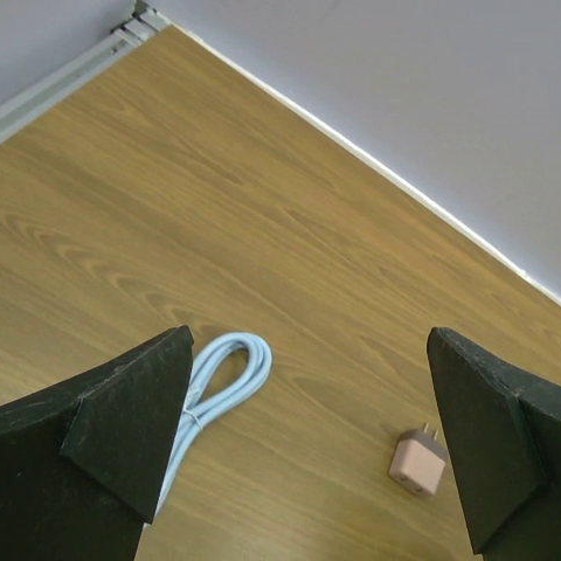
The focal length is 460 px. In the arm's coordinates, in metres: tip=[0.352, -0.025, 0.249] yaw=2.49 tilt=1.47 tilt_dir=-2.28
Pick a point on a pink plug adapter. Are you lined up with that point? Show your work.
Pink plug adapter: at (420, 461)
Where the gripper would land if it went straight down: (163, 466)
Gap right in the picture: about 0.210 m
Gap up in the picture: about 0.017 m
Picture right, in the arm's axes = (cos(yaw), sin(yaw)) = (cos(2.49), sin(2.49)) = (-0.795, 0.606)
Picture up, in the arm's axes = (-sin(yaw), cos(yaw)) = (-0.606, -0.795)
Move = gap right * picture right + gap up * picture up = 0.210 * (-0.795, 0.606) + 0.017 * (-0.606, -0.795) = (-0.177, 0.114) m
Goal = tip + move = (0.352, -0.025) + (-0.177, 0.114) = (0.175, 0.089) m
Length of the move = sqrt((-0.177)^2 + 0.114^2) = 0.211 m
Lined up (within 0.02 m)? 0.211 >= 0.02, so no
